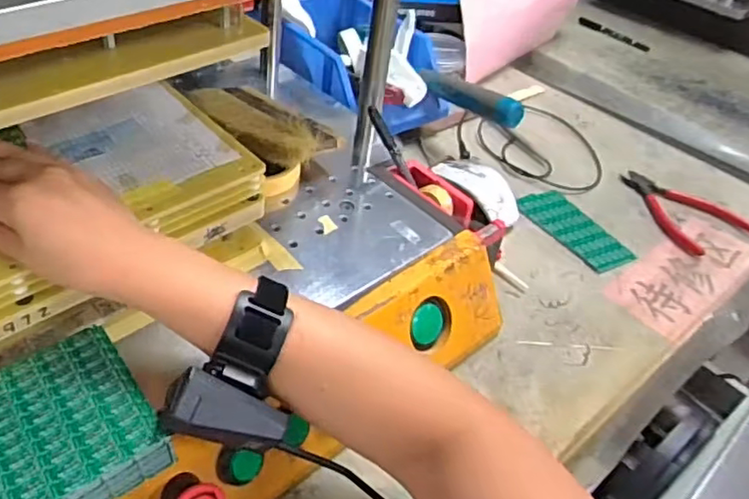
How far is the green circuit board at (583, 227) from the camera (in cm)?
71.0
